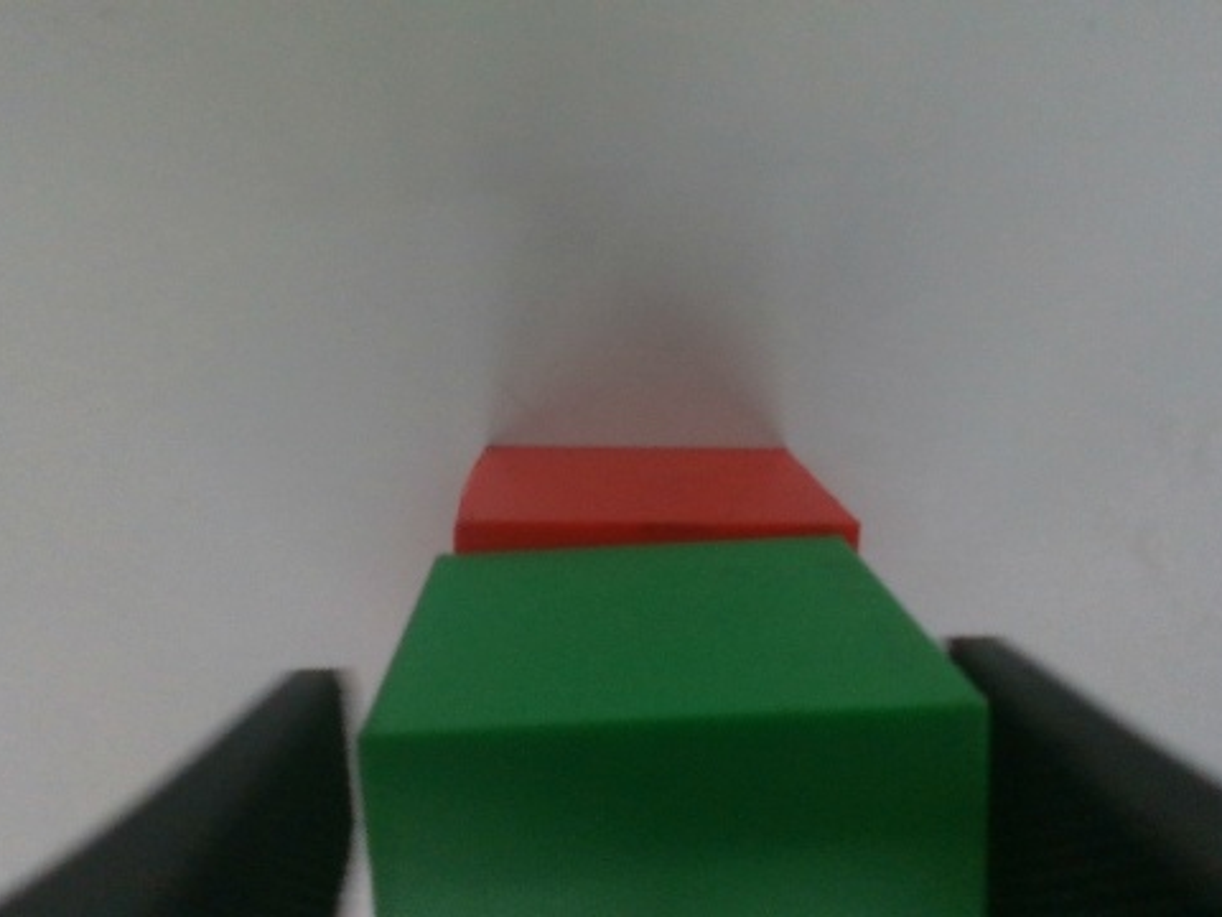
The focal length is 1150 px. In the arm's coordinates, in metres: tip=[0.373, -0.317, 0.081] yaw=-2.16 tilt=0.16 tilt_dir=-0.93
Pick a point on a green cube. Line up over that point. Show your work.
Green cube: pixel (670, 727)
Spot straight below the gripper: (633, 759)
Offset right in the image ≈ 0.002 m
Offset up in the image ≈ 0.012 m
Image right, in the arm's axes = (cos(yaw), sin(yaw)) = (cos(-2.16), sin(-2.16)) = (-0.556, -0.831)
Image up, in the arm's axes = (-sin(yaw), cos(yaw)) = (0.831, -0.556)
Move = offset right · image right + offset up · image up = 0.002 · (-0.556, -0.831) + 0.012 · (0.831, -0.556) = (0.009, -0.008) m
Target = tip + move = (0.373, -0.317) + (0.009, -0.008) = (0.382, -0.325) m
Length of the move = √(0.009² + (-0.008)²) = 0.012 m
Already lined up (within 0.02 m)? 0.012 < 0.02, so yes
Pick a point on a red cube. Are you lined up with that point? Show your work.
Red cube: pixel (655, 497)
Spot straight below the gripper: (633, 759)
Offset right in the image ≈ 0.007 m
Offset up in the image ≈ 0.017 m
Image right, in the arm's axes = (cos(yaw), sin(yaw)) = (cos(-2.16), sin(-2.16)) = (-0.556, -0.831)
Image up, in the arm's axes = (-sin(yaw), cos(yaw)) = (0.831, -0.556)
Move = offset right · image right + offset up · image up = 0.007 · (-0.556, -0.831) + 0.017 · (0.831, -0.556) = (0.010, -0.015) m
Target = tip + move = (0.373, -0.317) + (0.010, -0.015) = (0.383, -0.332) m
Length of the move = √(0.010² + (-0.015)²) = 0.018 m
Lined up (within 0.02 m)? 0.018 < 0.02, so yes
